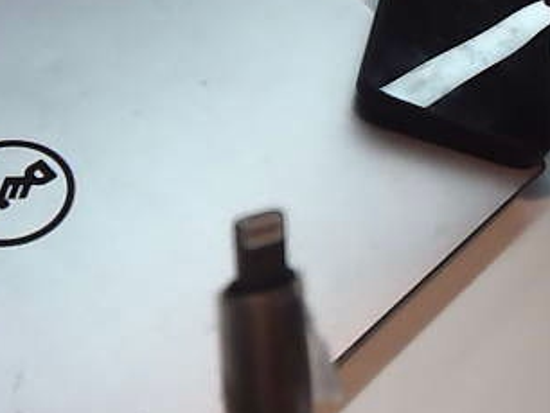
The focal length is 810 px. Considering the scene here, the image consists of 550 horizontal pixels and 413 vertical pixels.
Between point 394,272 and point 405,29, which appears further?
point 405,29

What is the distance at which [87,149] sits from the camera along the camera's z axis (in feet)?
0.95

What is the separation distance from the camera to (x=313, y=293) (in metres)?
0.27

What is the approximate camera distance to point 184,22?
12.77 inches

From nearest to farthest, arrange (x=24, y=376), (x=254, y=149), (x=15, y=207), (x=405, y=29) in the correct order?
(x=24, y=376), (x=15, y=207), (x=254, y=149), (x=405, y=29)

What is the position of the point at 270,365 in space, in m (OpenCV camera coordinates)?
(0.000, 0.016, 0.082)

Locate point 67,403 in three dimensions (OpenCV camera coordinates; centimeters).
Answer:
(-5.9, 5.6, 24.5)

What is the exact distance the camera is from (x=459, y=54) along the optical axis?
0.32 meters

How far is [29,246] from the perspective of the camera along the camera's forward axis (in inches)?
10.57

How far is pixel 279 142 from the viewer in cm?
30.0

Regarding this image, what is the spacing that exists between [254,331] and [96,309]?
0.19 meters

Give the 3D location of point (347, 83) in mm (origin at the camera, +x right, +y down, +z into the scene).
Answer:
(29, -49, 319)

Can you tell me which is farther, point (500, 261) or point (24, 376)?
point (500, 261)

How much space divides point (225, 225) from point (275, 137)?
42 millimetres

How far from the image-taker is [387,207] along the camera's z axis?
292 millimetres

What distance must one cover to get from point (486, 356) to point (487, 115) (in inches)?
3.57

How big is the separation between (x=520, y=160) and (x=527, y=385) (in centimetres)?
8.4

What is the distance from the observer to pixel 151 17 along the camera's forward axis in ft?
1.06

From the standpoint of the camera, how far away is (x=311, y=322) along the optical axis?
0.27 metres

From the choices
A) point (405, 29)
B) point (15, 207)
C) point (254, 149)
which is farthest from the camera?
point (405, 29)

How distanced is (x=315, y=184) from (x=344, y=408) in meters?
0.08

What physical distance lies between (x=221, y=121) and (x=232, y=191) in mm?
30

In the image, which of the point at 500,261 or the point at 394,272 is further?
the point at 500,261
